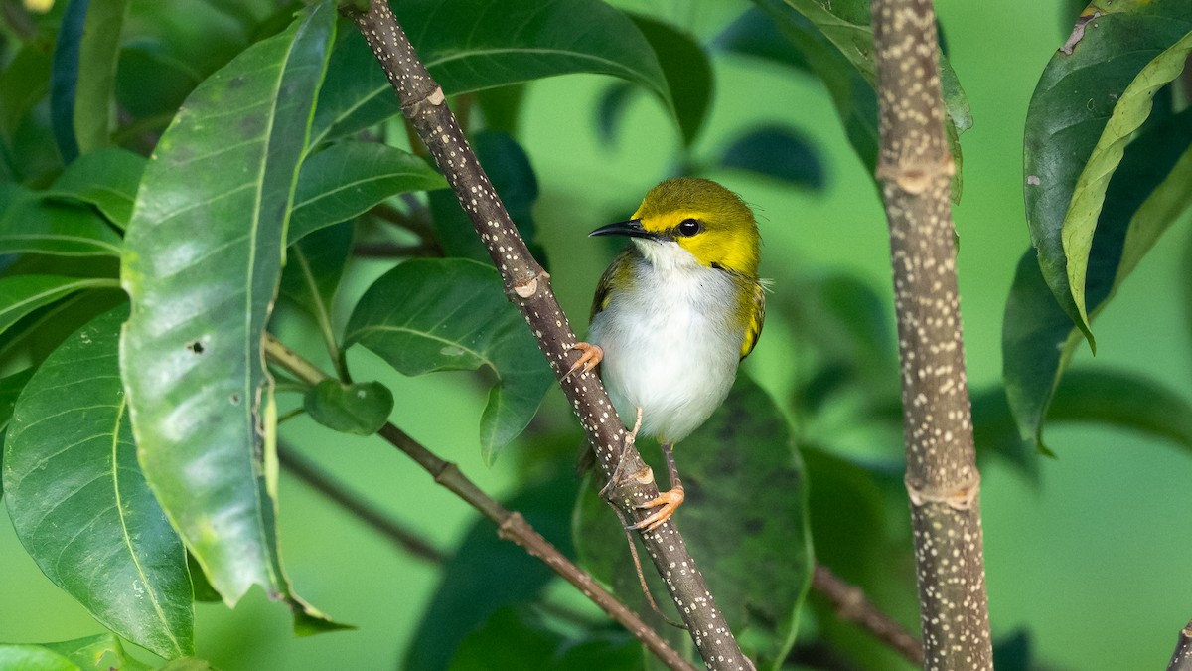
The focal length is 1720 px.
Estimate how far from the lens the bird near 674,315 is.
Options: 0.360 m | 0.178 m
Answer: 0.360 m
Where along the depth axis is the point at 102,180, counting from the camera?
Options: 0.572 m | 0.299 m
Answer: 0.299 m
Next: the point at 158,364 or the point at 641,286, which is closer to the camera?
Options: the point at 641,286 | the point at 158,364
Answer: the point at 158,364
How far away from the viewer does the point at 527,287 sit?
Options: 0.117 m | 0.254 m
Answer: 0.254 m
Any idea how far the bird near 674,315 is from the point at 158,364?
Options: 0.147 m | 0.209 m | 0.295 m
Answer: 0.147 m
